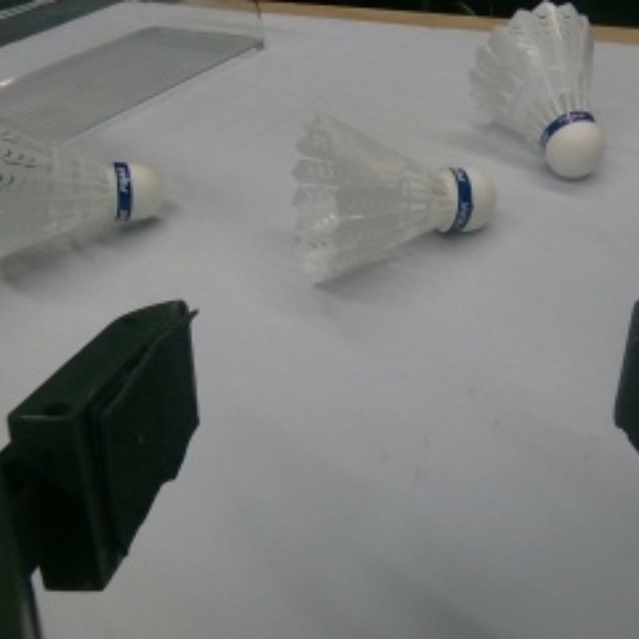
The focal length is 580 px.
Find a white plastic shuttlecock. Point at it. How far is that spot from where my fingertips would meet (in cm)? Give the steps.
Where the fingertips would meet: pixel (406, 353), depth: about 11.2 cm
White plastic shuttlecock: pixel (528, 73), depth: about 26.8 cm
Forward = object depth - fingertip depth = 26.8 - 11.2 = 15.6 cm
Right of the fingertips: about 6.9 cm
Down from the fingertips: about -12.1 cm
Straight-line distance = sqrt(forward^2 + right^2 + down^2) = sqrt(15.6^2 + 6.9^2 + (-12.1)^2) = 20.9 cm
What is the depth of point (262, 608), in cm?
13.8
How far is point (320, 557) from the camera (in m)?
0.145
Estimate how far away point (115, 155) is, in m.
0.333
